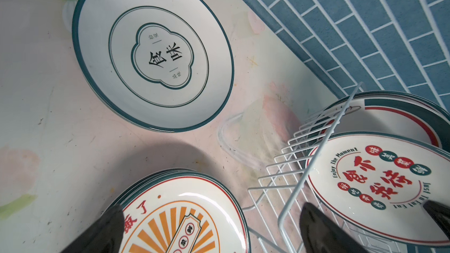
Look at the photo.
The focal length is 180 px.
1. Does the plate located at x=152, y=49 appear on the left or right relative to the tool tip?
left
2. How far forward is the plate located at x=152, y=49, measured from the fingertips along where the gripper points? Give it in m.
0.182 meters
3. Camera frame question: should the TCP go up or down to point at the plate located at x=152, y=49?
up
